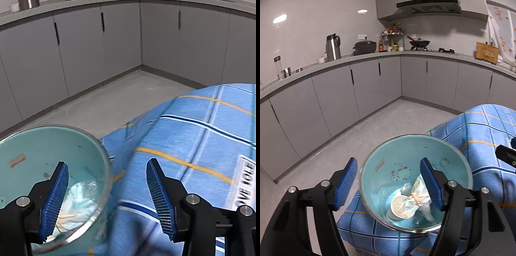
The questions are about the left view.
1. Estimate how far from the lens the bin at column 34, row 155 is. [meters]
0.329 m.
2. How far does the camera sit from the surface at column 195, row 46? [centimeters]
The camera is 134.7 cm from the surface at column 195, row 46.
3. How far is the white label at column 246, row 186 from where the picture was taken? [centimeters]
Approximately 19.1 cm.
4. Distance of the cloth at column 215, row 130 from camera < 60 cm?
yes
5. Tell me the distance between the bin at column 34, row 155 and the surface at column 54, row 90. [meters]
I'd say 1.048 m.
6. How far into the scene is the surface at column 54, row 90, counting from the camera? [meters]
Looks like 1.268 m.
